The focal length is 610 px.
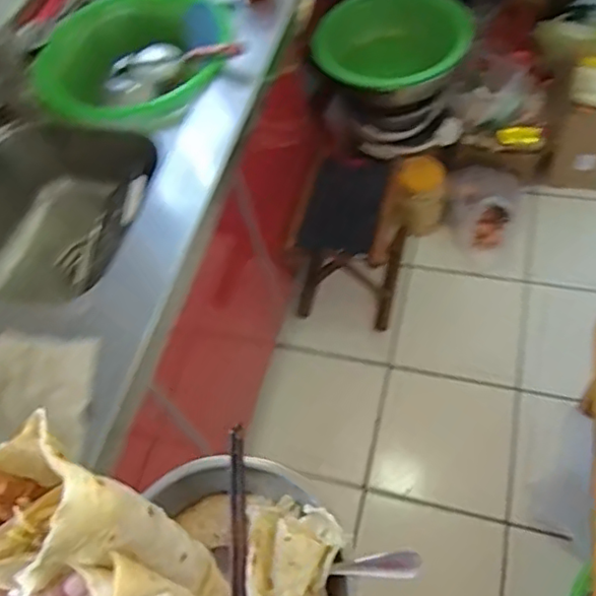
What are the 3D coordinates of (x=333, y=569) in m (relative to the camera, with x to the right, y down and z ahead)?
(0.026, 0.197, 0.462)

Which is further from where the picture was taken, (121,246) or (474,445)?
(474,445)

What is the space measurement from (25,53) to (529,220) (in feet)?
4.446

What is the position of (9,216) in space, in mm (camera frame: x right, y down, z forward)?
(-568, -161, 1190)

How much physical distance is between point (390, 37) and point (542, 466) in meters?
1.091

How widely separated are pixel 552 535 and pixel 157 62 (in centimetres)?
128.4

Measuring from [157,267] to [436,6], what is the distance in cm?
105.0

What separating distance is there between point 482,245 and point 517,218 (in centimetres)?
14.0

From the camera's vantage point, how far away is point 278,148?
1511 millimetres

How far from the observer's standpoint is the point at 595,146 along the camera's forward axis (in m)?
1.713

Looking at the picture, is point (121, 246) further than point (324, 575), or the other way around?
point (121, 246)

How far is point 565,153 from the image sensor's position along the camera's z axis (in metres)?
1.734

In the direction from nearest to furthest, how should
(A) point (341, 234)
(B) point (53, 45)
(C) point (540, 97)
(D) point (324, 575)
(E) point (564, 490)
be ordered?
1. (D) point (324, 575)
2. (B) point (53, 45)
3. (E) point (564, 490)
4. (A) point (341, 234)
5. (C) point (540, 97)

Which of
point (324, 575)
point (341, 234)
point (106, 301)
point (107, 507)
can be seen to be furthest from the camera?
point (341, 234)

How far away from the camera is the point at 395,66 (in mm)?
1540

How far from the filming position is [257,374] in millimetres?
1628

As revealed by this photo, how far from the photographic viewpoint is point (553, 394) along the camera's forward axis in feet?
4.938

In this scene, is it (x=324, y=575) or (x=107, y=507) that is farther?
(x=324, y=575)

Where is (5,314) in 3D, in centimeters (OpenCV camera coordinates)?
(-42.2, 2.2, 87.9)

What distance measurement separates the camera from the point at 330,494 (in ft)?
4.788

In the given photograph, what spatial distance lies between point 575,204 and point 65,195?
4.513 feet

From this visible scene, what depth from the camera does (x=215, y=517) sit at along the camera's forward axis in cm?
50.8

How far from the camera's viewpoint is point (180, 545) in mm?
338
